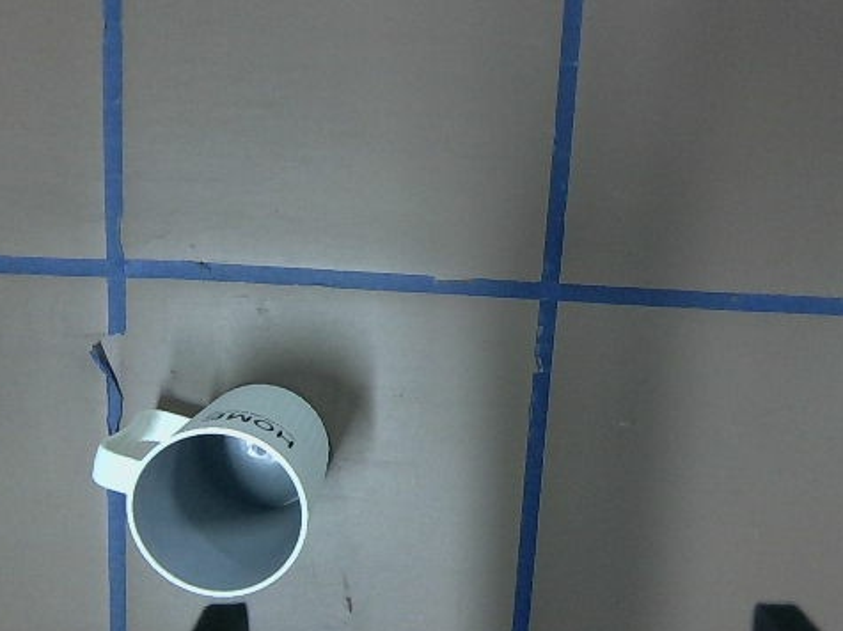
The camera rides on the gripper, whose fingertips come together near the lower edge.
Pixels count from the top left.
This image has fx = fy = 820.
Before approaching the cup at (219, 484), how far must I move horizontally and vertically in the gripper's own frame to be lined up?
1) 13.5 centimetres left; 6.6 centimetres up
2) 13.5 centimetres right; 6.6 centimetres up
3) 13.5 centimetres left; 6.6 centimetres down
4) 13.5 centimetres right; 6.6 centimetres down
3) 13.5 centimetres left; 6.6 centimetres down
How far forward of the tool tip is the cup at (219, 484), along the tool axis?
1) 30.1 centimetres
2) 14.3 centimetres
1) 30.1 centimetres
